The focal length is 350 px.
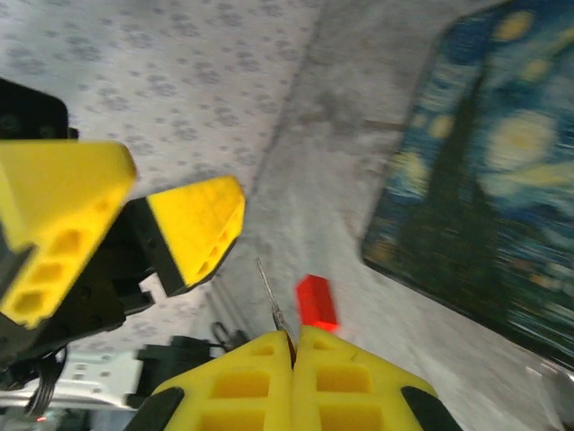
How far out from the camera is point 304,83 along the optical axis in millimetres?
659

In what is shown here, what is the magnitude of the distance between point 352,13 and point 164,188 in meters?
0.46

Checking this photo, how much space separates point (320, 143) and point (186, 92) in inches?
11.73

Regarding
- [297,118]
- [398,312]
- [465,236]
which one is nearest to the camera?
[465,236]

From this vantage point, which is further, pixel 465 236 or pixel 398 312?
pixel 398 312

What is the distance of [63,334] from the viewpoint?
0.480ft

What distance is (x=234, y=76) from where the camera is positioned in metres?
0.69

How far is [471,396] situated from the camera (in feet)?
0.77

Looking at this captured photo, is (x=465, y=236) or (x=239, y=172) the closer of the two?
(x=465, y=236)

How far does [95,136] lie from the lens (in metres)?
0.61

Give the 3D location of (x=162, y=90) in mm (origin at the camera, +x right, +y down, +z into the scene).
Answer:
(-230, -230, 638)

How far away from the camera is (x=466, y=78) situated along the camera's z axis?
21.0cm

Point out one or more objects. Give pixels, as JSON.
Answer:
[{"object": "thin key", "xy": [268, 294]}]

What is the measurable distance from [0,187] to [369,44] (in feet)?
1.66

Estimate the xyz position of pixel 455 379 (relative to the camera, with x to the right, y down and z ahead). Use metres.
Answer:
(0.119, 0.116, 0.246)

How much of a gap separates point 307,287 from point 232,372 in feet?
1.05

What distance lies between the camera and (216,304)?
0.69 m

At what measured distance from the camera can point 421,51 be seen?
393 millimetres
